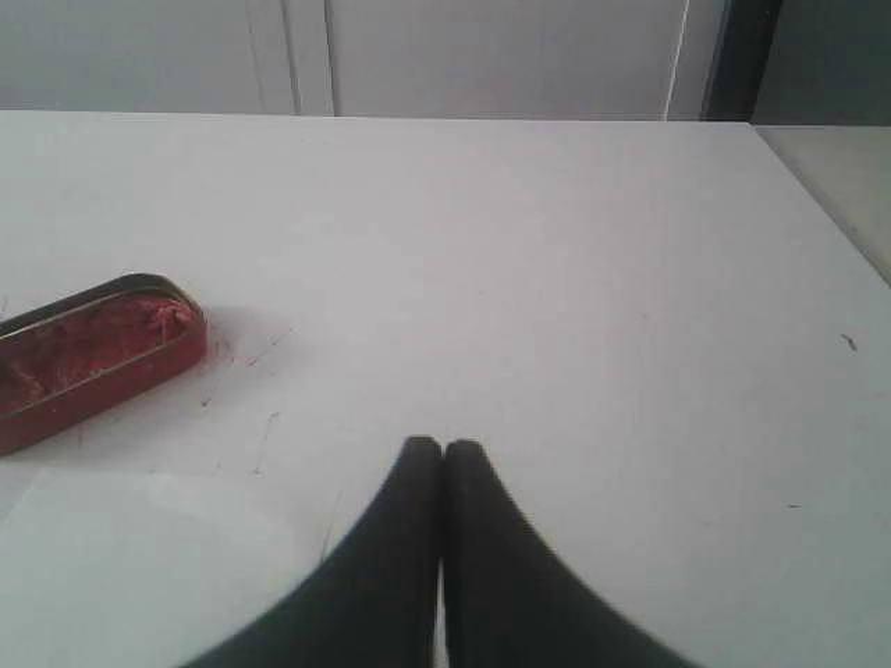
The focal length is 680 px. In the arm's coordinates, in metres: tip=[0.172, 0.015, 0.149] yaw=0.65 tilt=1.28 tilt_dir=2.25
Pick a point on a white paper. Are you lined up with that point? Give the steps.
White paper: pixel (125, 571)
Going straight down, the gripper lands: below the image
Offset right in the image ≈ -0.138 m
Offset up in the image ≈ 0.085 m
Image right, in the arm's axes = (cos(yaw), sin(yaw)) = (cos(0.65), sin(0.65)) = (0.796, 0.605)
Image up, in the arm's axes = (-sin(yaw), cos(yaw)) = (-0.605, 0.796)
Move = offset right * image right + offset up * image up = -0.138 * (0.796, 0.605) + 0.085 * (-0.605, 0.796) = (-0.161, -0.016) m
Target = tip + move = (0.172, 0.015) + (-0.161, -0.016) = (0.011, -0.001) m
Length of the move = sqrt((-0.161)^2 + (-0.016)^2) = 0.162 m
Lined up (within 0.02 m)? 0.162 >= 0.02, so no
